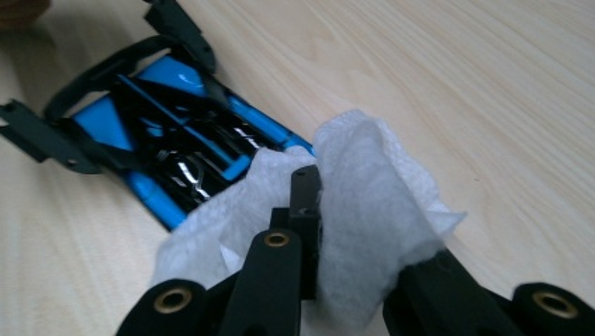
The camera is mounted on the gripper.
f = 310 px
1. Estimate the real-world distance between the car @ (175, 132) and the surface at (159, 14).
0.062 m
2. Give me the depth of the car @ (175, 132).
0.125 m
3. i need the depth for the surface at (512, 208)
0.142 m
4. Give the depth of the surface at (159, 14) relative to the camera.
0.143 m
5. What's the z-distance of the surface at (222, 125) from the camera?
0.130 m
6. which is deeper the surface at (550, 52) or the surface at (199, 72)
the surface at (550, 52)
